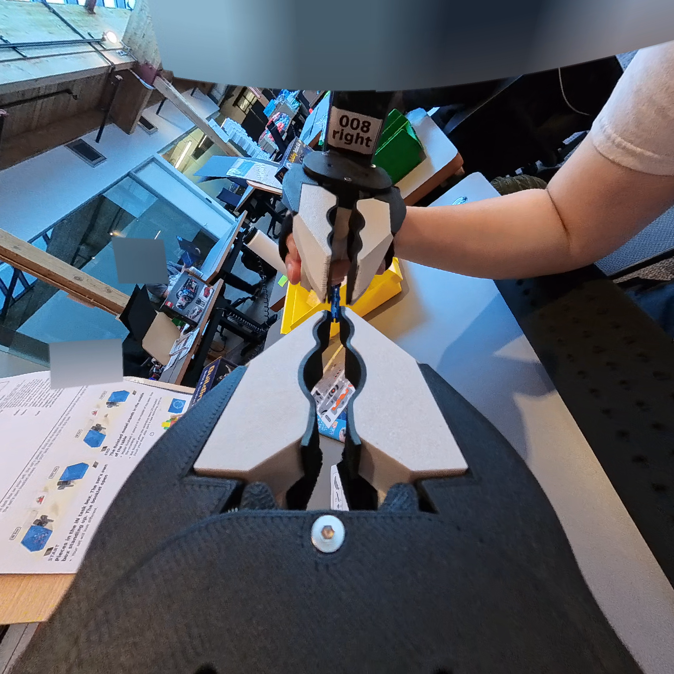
Could you check which is nearer to the camera, the grey table at (456, 328) or pixel (568, 364)? Answer in a sentence. For the grey table at (456, 328) versus pixel (568, 364), closer to the camera is pixel (568, 364).
Could you check which is nearer to the camera, the printed instruction sheet at (73, 456) or the black mat at (601, 383)? Answer in a sentence. For the printed instruction sheet at (73, 456) versus the black mat at (601, 383), closer to the camera is the black mat.
Could you check which is nearer to the camera, the yellow tray at (379, 288) or pixel (489, 93)? Answer in a sentence. For the yellow tray at (379, 288) versus pixel (489, 93), closer to the camera is the yellow tray at (379, 288).
